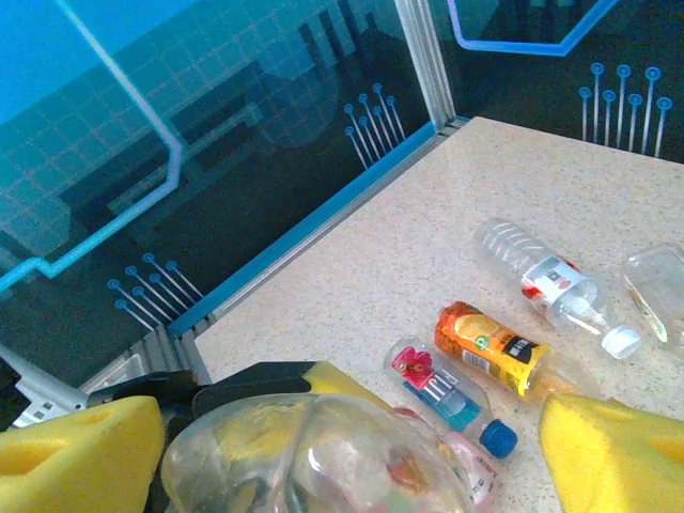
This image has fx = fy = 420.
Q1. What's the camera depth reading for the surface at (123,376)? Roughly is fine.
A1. About 74 cm.

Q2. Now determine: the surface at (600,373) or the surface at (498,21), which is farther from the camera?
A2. The surface at (498,21).

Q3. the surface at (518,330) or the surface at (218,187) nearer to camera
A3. The surface at (518,330).

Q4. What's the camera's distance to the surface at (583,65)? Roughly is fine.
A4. About 60 cm.

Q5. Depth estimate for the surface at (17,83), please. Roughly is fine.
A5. About 55 cm.

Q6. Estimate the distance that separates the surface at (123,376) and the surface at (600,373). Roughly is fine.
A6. About 74 cm.

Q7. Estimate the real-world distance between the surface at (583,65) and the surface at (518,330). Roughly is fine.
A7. About 40 cm.

